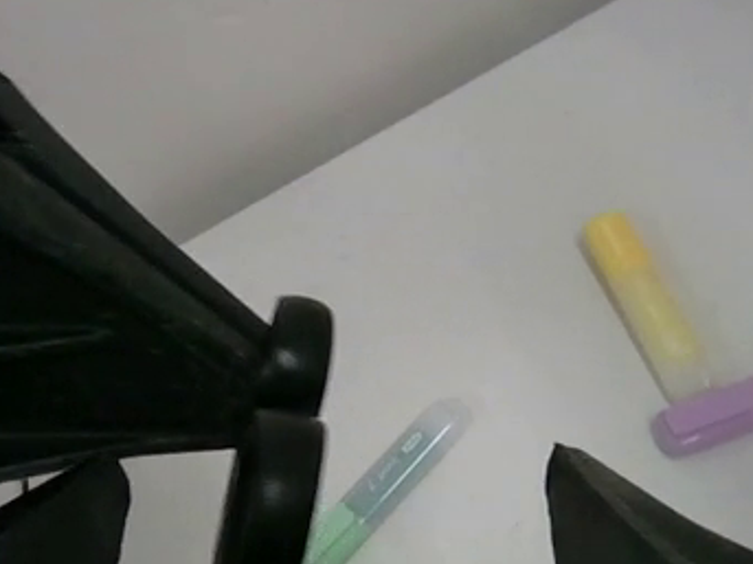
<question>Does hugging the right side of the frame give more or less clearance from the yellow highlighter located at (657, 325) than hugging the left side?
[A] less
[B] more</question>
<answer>[A]</answer>
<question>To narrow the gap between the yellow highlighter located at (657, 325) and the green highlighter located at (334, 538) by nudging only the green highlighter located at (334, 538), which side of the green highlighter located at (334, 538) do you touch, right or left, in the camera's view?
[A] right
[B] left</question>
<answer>[B]</answer>
